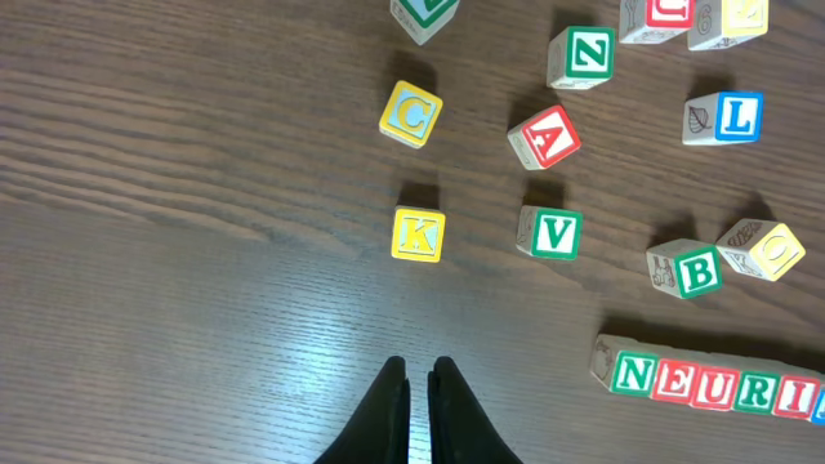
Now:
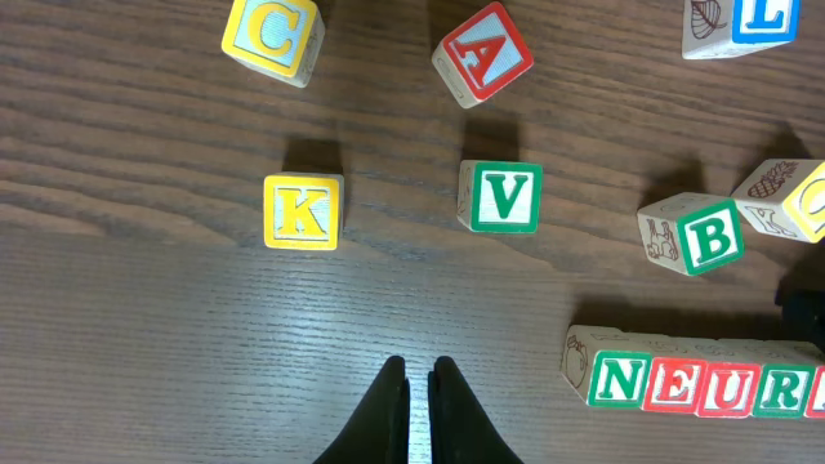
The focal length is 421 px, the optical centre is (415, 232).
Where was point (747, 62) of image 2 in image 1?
[728, 149]
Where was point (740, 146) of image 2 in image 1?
[723, 207]
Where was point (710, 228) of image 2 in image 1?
[698, 265]
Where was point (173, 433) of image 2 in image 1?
[294, 392]
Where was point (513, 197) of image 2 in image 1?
[561, 234]
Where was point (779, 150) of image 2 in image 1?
[751, 211]
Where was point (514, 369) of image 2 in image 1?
[550, 363]
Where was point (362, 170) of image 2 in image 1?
[453, 208]
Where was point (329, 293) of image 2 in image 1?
[420, 294]
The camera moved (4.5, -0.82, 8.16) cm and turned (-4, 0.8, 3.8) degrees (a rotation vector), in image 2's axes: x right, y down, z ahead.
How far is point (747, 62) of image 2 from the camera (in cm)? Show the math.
Same point in image 1: (728, 149)
Lens distortion: small
With the camera's turn undone = (728, 149) rotated by (4, -0.8, -3.8) degrees = (717, 98)
Disparity in y = 98 - 62 = 36 px
Pixels from centre = 98 - 232 = -134 px
Depth = (focal length · move down - pixels from centre · move ahead) / disparity = (421 · (-0.82) - (-134) · 8.16) / 36 = (-345.22 - (-1093.44)) / 36 = 748.22 / 36 = 20.8 cm
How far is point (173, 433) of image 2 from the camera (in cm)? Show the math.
Same point in image 1: (294, 392)
Lens distortion: small
With the camera's turn undone = (294, 392) rotated by (4, -0.8, -3.8) degrees = (300, 367)
Disparity in x = 300 - 173 = 127 px
Pixels from centre = 300 - 415 = -115 px
Depth = (focal length · move right - pixels from centre · move ahead) / disparity = (421 · 4.5 - (-115) · 8.16) / 127 = (1894.5 - (-938.4)) / 127 = 2832.9 / 127 = 22.3 cm
